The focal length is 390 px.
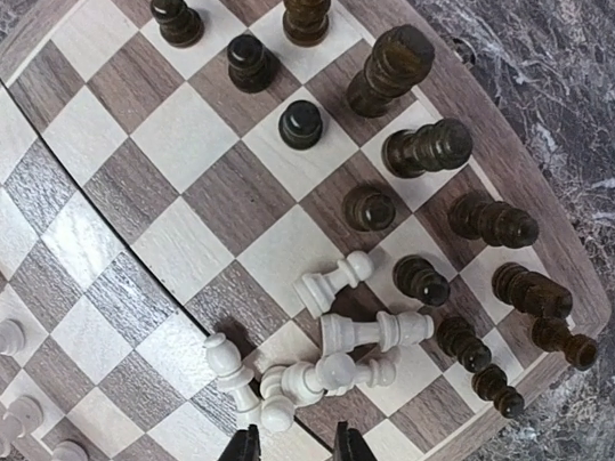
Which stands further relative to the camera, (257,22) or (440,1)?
(440,1)

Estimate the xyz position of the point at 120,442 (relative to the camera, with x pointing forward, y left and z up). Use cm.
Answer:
(14.8, 8.6, -9.7)

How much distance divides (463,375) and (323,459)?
7.1cm

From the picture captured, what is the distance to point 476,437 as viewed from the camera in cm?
15.4

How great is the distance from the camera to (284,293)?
0.465 ft

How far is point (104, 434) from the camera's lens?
14.7 centimetres

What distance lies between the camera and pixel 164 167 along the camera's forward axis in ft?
0.442

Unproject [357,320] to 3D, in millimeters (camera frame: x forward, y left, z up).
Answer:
(145, -19, -34)

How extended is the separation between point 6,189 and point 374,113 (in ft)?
0.503

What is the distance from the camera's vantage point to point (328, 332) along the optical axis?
130 mm

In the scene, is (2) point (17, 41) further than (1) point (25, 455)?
No

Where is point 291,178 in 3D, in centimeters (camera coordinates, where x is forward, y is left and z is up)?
(13.8, 0.6, 1.8)

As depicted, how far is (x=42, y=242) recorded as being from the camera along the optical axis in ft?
0.445

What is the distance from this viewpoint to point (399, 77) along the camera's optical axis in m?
0.092

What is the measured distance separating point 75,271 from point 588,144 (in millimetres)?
249

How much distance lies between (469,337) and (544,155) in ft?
0.328

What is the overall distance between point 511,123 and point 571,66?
5.4 centimetres

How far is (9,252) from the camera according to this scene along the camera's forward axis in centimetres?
13.6

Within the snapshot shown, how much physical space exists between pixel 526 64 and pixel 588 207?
0.262ft

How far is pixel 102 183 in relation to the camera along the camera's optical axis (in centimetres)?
13.4
